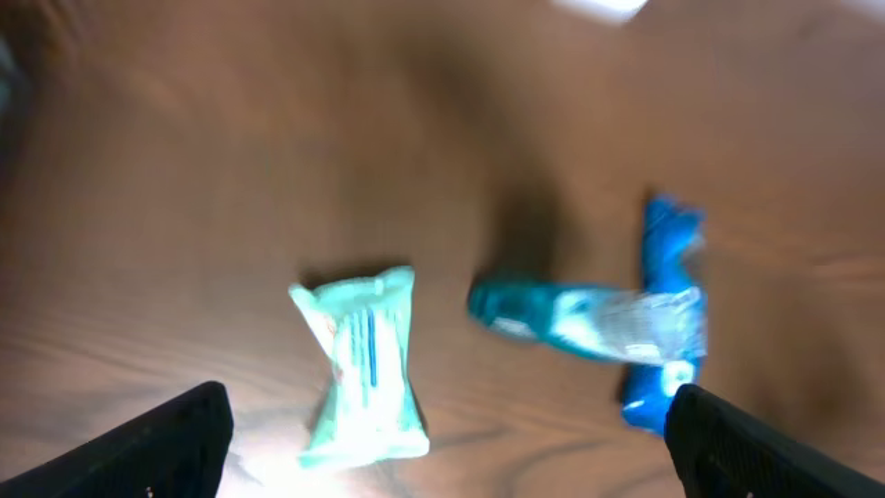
whats the distance to the blue biscuit packet at (671, 237) from the gripper fingers
No need to be exact.
Answer:
33 centimeters.
Does the mint-green packet at (357, 309) lie left or right of the jaws?
Answer:
Left.
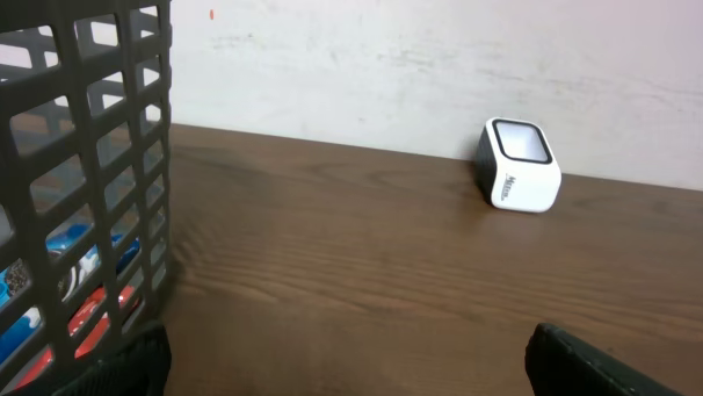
whats the distance to the blue Oreo pack from the gripper fingers
No need to be exact.
Answer:
25 centimeters.
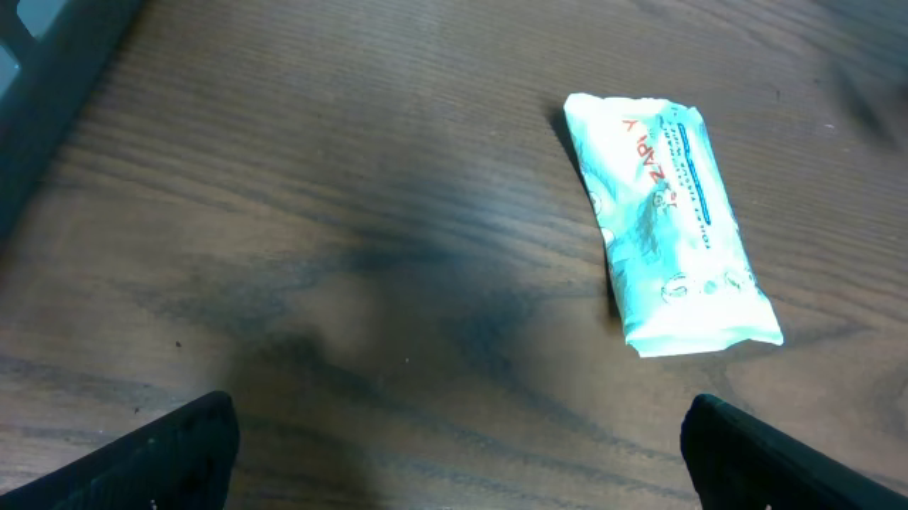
whats the distance to the blue biscuit packet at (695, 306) from the gripper fingers
No need to be exact.
Answer:
13 centimeters.
